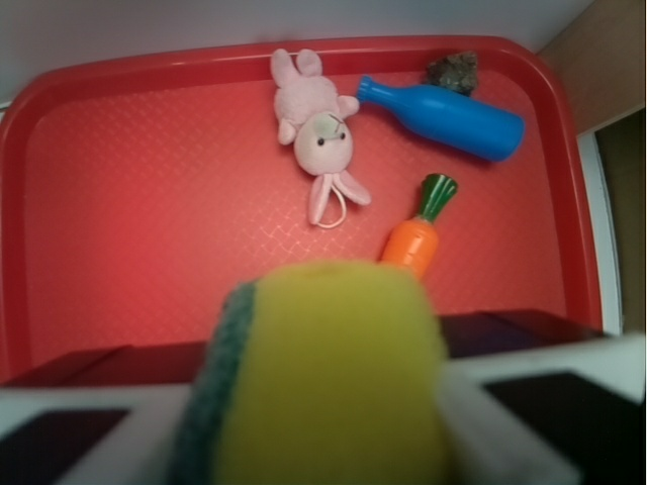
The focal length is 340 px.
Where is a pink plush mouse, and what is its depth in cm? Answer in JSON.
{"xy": [310, 110], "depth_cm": 19.1}
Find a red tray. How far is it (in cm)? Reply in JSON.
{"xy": [154, 192], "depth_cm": 21.2}
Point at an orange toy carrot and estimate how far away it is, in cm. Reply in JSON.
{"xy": [411, 245], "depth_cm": 18.9}
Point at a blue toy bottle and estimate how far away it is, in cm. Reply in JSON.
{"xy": [459, 121], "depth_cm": 19.6}
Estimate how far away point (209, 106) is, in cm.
21.8
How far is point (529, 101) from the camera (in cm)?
22.9
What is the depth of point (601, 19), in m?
0.17
